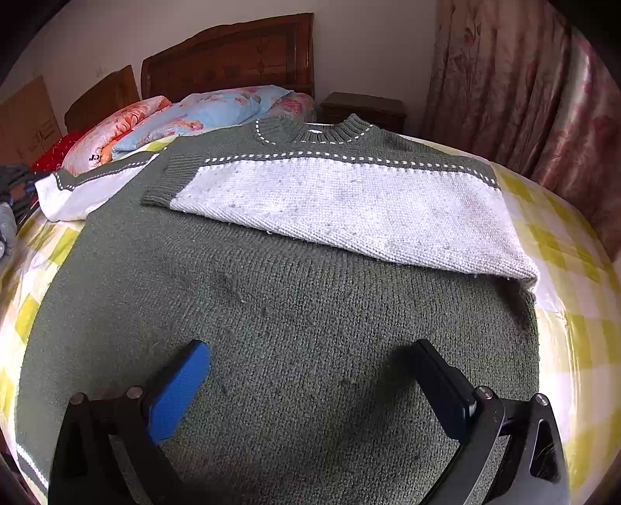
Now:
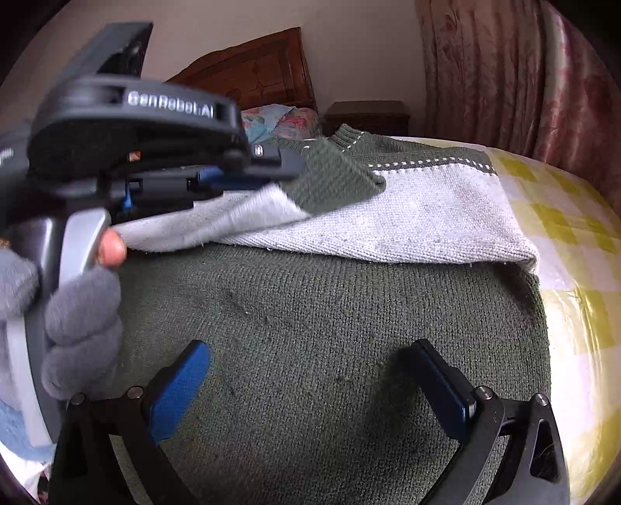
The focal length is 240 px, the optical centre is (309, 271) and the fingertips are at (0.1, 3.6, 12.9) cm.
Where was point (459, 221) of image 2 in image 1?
[466, 231]
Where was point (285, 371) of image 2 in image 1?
[284, 370]
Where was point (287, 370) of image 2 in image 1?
[287, 369]
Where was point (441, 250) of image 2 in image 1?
[450, 257]
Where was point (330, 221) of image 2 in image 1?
[337, 211]
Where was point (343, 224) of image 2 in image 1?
[351, 216]
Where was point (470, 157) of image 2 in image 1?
[478, 169]
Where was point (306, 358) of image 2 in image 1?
[308, 357]
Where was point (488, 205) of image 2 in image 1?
[493, 220]
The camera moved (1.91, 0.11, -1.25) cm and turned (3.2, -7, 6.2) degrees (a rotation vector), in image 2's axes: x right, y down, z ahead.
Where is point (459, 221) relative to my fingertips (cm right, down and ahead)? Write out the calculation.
Match in image 1: (466, 231)
Lens distortion: too large to triangulate
Depth ≈ 14.1 cm
Right of the camera ≈ 10.5 cm
Down from the camera ≈ -3.5 cm
Offset = (right, down, depth) - fingertips = (10.5, -3.5, 14.1) - (0.1, 3.6, 12.9) = (10.4, -7.1, 1.2) cm
Is that point where the fingertips would close? no
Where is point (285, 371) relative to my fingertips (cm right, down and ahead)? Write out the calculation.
Match in image 1: (284, 370)
Lens distortion: small
Without the rotation = (284, 370) rotated by (-3.2, 7, -6.2) degrees = (325, 386)
Parallax in x = 325 - 285 = 40 px
Pixels from centre = 325 - 309 = 16 px
Depth = (focal length * move right - pixels from centre * move ahead) / parallax = (240 * 1.91 - 16 * (-1.25)) / 40 = (458.4 - (-20)) / 40 = 478.4 / 40 = 12.0 cm
Right of the camera ≈ -1.3 cm
Down from the camera ≈ 5.3 cm
Offset = (right, down, depth) - fingertips = (-1.3, 5.3, 12.0) - (0.1, 3.6, 12.9) = (-1.4, 1.7, -0.9) cm
Is that point where the fingertips would close? maybe
